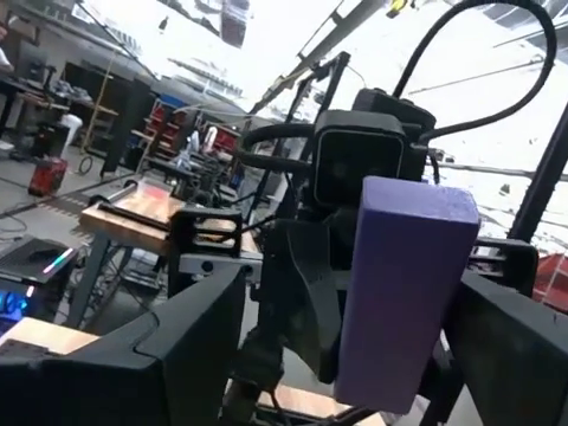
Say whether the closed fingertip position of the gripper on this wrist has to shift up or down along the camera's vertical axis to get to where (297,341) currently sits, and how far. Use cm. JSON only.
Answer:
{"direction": "down", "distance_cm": 3.4}

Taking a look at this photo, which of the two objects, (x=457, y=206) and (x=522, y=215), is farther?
(x=522, y=215)

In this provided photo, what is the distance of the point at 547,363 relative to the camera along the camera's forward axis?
0.062 meters

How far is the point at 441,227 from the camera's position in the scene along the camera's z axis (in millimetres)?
78

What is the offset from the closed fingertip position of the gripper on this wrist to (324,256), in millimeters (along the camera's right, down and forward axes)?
(0, -1, 58)

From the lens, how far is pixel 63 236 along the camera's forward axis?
343.1 centimetres

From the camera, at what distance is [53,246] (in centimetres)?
188.1

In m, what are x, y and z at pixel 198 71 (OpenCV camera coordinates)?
(-1.095, -1.819, 5.017)

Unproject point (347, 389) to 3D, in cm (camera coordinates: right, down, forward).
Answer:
(1.8, 5.1, 10.9)

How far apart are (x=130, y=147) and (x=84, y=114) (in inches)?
27.83

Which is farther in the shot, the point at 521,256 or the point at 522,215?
the point at 522,215

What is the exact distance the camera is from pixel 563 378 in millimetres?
58

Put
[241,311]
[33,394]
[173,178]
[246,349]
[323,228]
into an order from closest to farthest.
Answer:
[33,394]
[241,311]
[323,228]
[246,349]
[173,178]

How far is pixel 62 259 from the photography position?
1788 mm

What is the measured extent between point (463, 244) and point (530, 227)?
69.3 centimetres

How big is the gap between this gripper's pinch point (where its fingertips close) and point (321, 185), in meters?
0.098

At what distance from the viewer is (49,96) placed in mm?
4955

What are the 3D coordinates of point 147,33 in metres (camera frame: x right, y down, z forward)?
(-1.711, -2.257, 4.939)

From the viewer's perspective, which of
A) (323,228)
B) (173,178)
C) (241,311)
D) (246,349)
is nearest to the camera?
(241,311)

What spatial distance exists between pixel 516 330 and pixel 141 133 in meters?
5.408

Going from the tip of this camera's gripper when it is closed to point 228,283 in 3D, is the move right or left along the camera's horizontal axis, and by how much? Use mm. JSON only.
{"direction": "left", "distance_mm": 31}

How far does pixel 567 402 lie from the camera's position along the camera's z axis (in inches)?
2.27

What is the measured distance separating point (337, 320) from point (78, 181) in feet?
18.010

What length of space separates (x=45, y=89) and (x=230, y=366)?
5.873m

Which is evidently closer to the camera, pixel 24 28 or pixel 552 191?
pixel 552 191

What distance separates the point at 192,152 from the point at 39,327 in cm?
244.8

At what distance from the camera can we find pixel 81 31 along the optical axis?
489.7 cm
